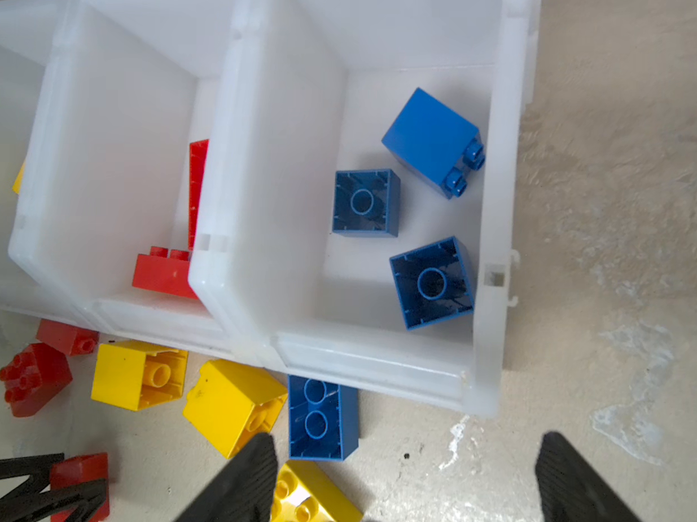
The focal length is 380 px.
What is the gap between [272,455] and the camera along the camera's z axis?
0.101 meters

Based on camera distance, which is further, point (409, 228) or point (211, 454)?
point (211, 454)

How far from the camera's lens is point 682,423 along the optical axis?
154 mm

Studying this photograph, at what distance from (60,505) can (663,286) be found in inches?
13.97

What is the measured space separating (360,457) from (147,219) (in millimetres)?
200

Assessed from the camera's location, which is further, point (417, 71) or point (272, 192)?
point (417, 71)

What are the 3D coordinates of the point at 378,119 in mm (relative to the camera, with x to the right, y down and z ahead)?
(20, -81, 229)

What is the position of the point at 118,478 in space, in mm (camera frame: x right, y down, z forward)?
(-154, 139, 294)

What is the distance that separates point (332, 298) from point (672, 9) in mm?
232

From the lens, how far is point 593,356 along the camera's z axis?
0.171 metres

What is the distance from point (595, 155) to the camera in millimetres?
177

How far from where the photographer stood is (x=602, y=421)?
16.8 cm

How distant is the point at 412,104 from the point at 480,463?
0.175 metres

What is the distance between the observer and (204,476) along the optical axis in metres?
0.265

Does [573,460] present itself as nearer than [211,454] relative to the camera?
Yes

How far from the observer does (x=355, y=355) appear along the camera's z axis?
181mm

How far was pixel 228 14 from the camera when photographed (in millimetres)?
206

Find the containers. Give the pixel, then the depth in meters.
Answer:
[388, 8], 0.175 meters
